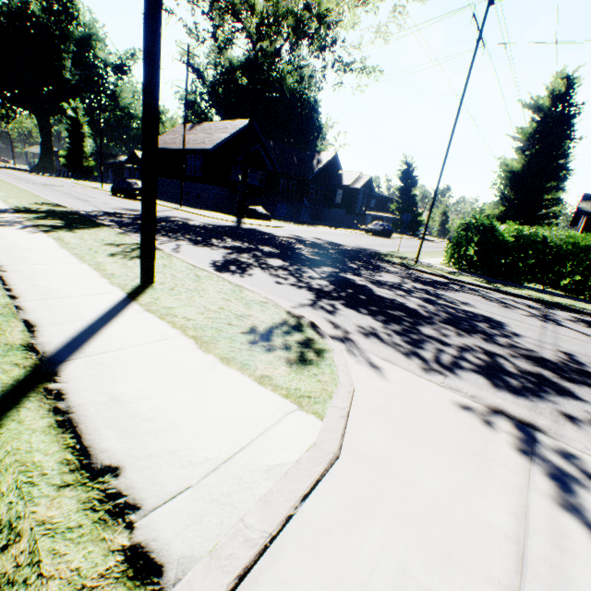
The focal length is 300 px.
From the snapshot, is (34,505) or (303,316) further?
(303,316)

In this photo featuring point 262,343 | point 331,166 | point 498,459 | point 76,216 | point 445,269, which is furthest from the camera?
point 331,166

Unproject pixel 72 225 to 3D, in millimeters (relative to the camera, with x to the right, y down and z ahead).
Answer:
(-6651, -2079, 8812)

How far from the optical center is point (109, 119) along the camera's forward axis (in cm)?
7819

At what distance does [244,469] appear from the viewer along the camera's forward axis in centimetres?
183

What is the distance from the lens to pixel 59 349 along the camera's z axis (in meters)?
2.71

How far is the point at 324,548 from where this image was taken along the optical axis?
1.53 metres

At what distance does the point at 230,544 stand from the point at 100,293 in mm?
3875

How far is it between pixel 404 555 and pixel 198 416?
153 centimetres

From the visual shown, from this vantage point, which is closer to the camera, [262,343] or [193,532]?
[193,532]

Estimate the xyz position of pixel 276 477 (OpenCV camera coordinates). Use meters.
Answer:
(-0.12, 1.12, 1.81)

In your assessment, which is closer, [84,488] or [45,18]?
[84,488]

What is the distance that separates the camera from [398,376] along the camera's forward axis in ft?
11.1

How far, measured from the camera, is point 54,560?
49.9 inches

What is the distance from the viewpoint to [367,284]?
26.3 feet

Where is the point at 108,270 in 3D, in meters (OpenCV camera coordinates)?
(-3.31, -0.45, 5.23)

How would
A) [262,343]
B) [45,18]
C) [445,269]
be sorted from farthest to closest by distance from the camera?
[45,18], [445,269], [262,343]

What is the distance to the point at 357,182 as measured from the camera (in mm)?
42938

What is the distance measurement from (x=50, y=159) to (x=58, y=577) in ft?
331

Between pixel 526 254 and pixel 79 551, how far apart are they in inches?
616

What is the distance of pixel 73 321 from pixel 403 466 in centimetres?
354

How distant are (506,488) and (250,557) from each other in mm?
1833

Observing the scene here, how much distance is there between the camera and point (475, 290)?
33.1ft
